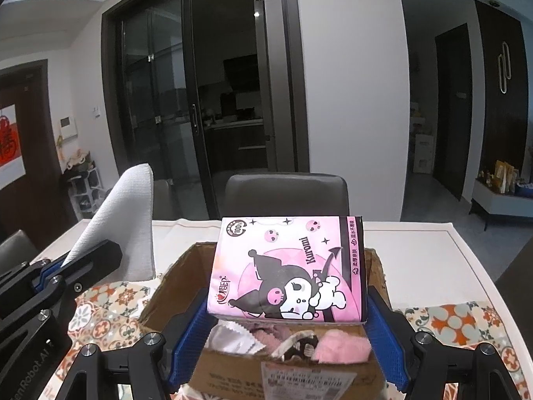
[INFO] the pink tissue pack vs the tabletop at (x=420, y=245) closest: the pink tissue pack
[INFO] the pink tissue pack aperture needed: 4.6cm
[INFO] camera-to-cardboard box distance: 18.0cm
